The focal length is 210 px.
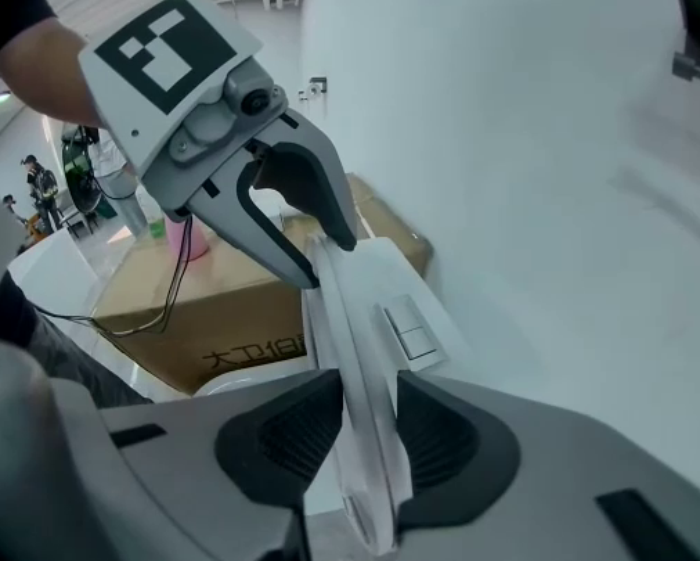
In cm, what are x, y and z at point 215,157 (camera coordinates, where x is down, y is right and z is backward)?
(-6.9, -8.0, -10.0)

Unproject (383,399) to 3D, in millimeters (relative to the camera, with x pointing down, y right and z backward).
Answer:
(62, 17, -100)

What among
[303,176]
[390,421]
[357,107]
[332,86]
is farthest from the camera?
[332,86]

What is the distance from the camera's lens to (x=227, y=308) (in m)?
0.40

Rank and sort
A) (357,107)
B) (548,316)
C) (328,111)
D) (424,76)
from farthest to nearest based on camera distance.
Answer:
(328,111)
(357,107)
(424,76)
(548,316)

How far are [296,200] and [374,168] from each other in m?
0.58

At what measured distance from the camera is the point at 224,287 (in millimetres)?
380

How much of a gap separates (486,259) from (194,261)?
61.6 cm

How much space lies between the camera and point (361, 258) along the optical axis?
0.985 ft

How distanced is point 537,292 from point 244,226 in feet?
1.08

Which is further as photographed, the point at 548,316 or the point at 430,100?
the point at 430,100

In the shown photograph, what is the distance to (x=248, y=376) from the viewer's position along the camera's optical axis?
18.85 inches

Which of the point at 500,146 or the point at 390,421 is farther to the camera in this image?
the point at 500,146

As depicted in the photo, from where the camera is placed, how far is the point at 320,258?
0.479 ft

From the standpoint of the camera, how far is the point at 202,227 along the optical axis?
477 millimetres

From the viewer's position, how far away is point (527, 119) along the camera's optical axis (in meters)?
0.16

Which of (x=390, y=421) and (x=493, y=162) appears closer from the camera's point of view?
(x=390, y=421)

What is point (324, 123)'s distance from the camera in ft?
4.32

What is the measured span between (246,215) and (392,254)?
0.752 ft

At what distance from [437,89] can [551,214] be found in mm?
313

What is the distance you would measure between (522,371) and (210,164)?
1.427 ft

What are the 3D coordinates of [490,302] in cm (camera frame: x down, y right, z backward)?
(3.9, 23.2, -30.3)

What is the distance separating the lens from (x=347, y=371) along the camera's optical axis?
104 mm
